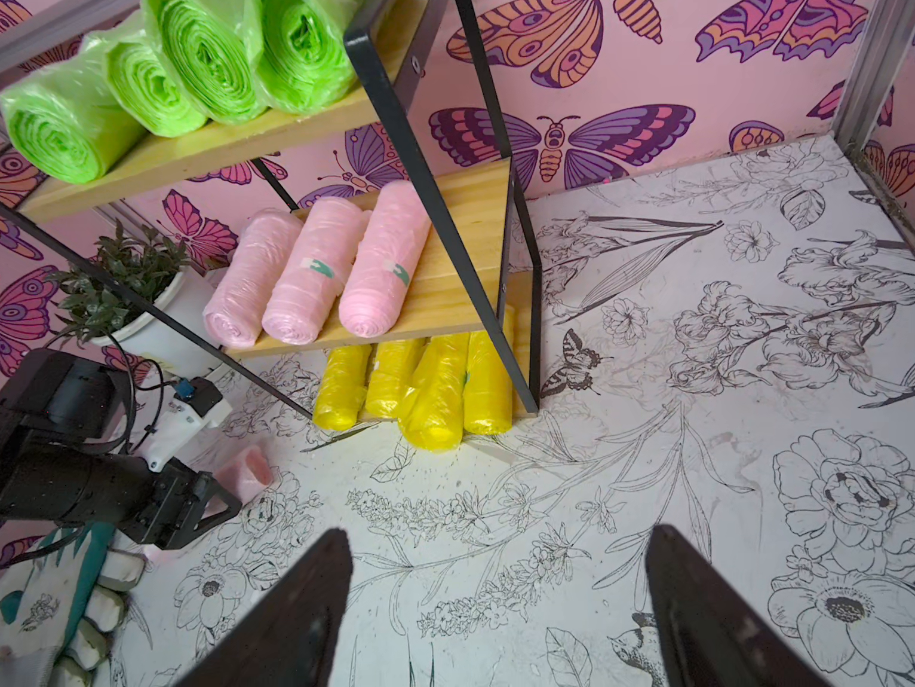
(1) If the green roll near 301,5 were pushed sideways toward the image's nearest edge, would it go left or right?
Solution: Left.
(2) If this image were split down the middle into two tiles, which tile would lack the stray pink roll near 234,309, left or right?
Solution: Right.
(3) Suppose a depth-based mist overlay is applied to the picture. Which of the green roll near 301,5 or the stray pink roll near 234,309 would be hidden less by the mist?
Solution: The green roll.
